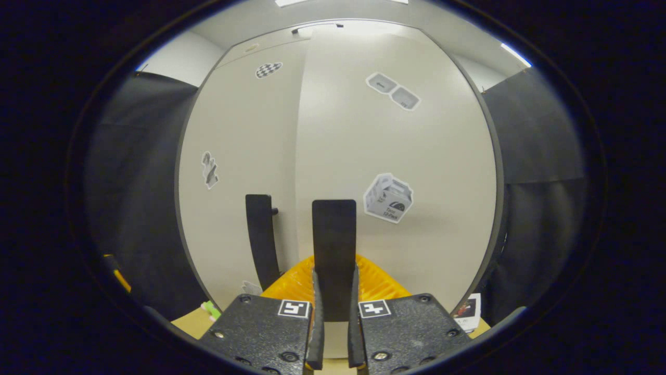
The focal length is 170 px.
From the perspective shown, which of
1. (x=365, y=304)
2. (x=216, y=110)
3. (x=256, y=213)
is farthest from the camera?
(x=216, y=110)

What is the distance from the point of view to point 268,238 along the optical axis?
143 millimetres

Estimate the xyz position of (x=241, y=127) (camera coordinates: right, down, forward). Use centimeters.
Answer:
(-12.3, -9.7, 18.2)

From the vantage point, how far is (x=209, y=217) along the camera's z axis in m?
0.190

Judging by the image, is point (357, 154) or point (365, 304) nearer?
point (365, 304)

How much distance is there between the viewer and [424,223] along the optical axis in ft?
0.529

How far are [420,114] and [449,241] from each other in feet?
0.574

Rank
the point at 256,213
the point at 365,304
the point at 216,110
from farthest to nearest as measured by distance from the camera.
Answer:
the point at 216,110, the point at 256,213, the point at 365,304

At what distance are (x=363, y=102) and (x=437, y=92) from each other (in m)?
0.111

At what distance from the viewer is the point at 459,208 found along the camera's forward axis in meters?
0.157

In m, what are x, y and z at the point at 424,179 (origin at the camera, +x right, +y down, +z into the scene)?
(0.098, -0.014, 0.160)

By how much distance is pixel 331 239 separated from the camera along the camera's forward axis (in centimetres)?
12.6

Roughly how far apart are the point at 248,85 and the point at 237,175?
0.164 meters

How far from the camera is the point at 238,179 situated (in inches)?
7.19

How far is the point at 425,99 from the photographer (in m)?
0.154

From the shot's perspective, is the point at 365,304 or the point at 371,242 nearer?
the point at 365,304

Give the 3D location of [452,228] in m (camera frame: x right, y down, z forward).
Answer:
(0.141, 0.050, 0.158)

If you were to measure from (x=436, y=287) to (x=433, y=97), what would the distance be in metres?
0.283

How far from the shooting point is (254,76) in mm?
182

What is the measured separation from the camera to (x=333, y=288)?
0.120 m

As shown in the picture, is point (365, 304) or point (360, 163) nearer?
point (365, 304)

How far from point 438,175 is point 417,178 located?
28 millimetres

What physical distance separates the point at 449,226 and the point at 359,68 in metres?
0.249
